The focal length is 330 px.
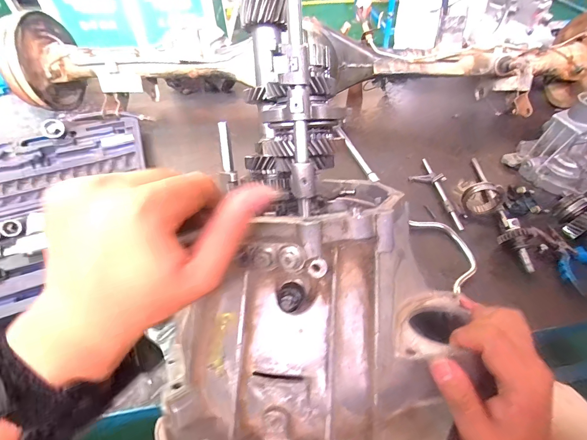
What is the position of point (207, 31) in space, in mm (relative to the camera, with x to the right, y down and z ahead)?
(-197, -436, 745)

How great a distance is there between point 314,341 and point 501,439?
14.5 centimetres

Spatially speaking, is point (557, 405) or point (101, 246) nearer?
point (101, 246)

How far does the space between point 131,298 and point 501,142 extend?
0.921 meters

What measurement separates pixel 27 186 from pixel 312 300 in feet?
2.274

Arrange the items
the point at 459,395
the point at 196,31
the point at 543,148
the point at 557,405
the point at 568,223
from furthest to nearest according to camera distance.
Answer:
the point at 196,31 > the point at 543,148 > the point at 568,223 > the point at 557,405 > the point at 459,395

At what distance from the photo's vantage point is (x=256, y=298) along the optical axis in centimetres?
27.1

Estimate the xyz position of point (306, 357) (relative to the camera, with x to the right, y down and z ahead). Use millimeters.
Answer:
(11, 103, 252)

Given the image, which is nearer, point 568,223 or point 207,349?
point 207,349

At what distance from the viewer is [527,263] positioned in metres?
0.518

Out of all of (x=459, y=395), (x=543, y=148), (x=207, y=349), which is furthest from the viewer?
(x=543, y=148)

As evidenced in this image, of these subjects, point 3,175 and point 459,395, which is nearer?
point 459,395

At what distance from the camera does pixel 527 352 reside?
0.795 ft

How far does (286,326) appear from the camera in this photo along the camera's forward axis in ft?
0.855

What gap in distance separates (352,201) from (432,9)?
922 mm

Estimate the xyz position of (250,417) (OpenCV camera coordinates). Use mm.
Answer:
(-31, 145, 251)

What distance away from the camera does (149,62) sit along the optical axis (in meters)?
0.787

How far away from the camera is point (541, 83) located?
0.843m

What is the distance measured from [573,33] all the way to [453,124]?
13.00 inches

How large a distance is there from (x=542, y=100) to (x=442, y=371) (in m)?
0.946

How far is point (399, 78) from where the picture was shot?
993 millimetres

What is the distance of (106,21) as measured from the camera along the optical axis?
1641 millimetres

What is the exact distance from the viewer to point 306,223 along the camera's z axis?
24.1cm
